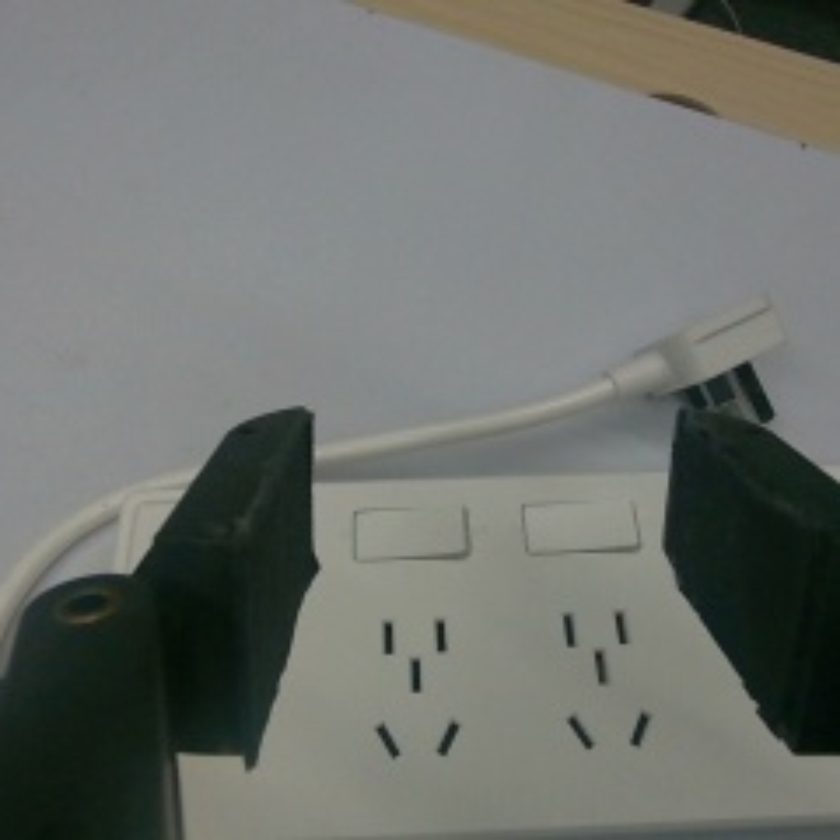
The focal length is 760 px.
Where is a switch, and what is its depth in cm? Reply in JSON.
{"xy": [568, 526], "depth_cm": 19.6}
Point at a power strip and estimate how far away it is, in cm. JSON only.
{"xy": [512, 701], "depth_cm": 17.6}
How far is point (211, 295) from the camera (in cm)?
26.8
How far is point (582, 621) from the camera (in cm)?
18.5
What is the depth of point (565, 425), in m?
0.241
